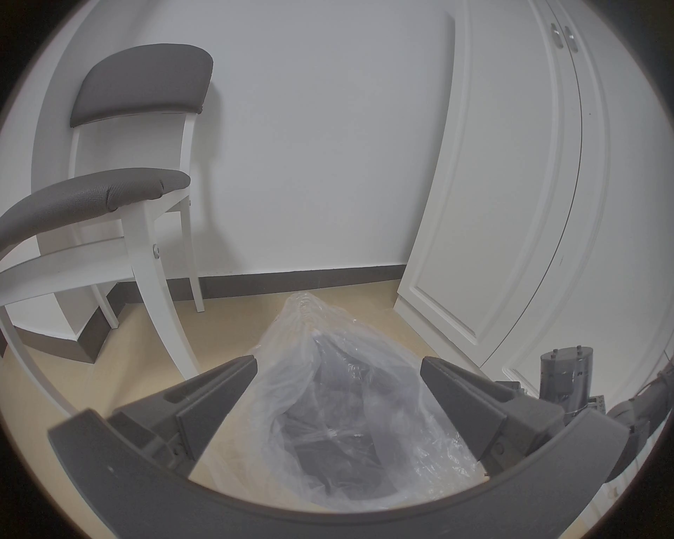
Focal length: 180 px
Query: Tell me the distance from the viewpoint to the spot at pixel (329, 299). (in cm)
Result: 73.0 cm.
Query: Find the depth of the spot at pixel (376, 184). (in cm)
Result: Depth: 65.8 cm.
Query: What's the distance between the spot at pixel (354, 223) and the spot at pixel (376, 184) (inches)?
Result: They're about 6.9 in apart.
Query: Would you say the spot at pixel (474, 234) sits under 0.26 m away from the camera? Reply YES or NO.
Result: NO
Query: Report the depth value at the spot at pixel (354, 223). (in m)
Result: I'd estimate 0.706 m.
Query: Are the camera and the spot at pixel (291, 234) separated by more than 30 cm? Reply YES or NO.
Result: YES
